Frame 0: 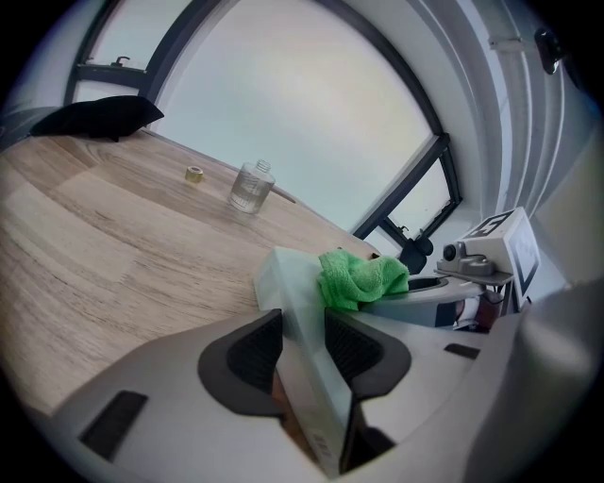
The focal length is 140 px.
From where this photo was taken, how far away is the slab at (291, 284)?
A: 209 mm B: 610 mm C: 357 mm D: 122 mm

D

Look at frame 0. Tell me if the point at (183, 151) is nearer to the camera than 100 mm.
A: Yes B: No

B

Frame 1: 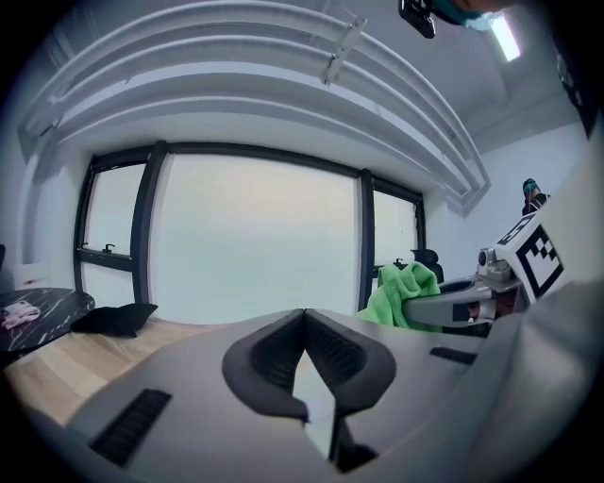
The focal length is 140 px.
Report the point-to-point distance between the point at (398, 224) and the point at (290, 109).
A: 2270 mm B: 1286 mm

B

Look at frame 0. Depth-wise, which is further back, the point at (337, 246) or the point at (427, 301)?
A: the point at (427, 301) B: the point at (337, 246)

B

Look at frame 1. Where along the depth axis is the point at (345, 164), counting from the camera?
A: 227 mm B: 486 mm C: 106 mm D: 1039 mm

D

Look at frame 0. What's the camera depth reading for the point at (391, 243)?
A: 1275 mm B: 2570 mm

A

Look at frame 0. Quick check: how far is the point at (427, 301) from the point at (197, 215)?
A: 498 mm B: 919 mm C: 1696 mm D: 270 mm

D

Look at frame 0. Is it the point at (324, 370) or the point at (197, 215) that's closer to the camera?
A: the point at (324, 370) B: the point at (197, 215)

A

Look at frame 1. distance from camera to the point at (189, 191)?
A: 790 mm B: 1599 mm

A

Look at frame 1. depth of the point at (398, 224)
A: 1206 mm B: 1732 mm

A

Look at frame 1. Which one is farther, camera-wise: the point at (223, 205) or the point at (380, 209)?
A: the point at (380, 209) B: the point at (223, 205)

A

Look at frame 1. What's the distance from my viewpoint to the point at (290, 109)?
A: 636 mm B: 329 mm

A

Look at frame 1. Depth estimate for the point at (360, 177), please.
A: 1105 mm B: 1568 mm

A

